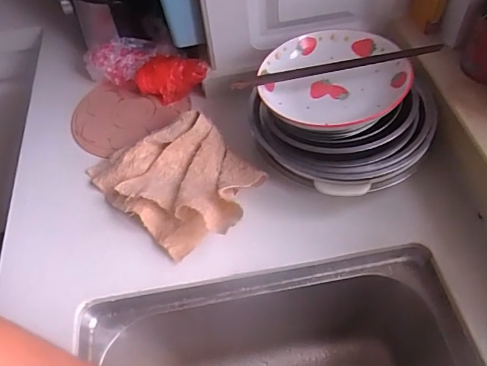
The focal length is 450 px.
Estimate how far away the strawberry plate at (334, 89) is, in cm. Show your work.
Edges: (257, 73), (413, 73)
Actual size ~ 19.3 cm
Apparent size = 413 - 257 = 156 px
Depth = focal length * actual size / apparent size = 450 * 19.3 / 156 = 55.7 cm
